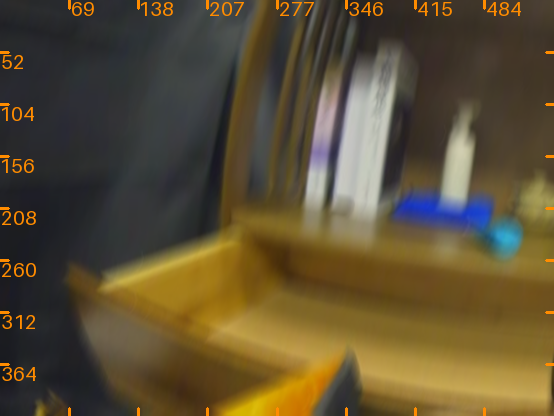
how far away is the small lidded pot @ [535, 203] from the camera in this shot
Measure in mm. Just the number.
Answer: 477
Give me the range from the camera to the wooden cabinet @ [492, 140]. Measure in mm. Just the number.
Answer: 595
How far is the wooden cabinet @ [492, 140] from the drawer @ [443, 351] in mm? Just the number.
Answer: 436
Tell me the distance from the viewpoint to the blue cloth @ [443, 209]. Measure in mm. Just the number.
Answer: 518
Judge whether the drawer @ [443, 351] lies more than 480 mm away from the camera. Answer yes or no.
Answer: No.
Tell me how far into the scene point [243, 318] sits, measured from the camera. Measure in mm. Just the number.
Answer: 439
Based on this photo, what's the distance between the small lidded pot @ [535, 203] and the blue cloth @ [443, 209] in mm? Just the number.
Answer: 136
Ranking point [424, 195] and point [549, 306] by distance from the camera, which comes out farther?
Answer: point [424, 195]
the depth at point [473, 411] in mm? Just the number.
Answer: 134
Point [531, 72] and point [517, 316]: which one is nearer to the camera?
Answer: point [517, 316]
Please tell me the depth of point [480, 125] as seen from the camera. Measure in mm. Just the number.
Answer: 602
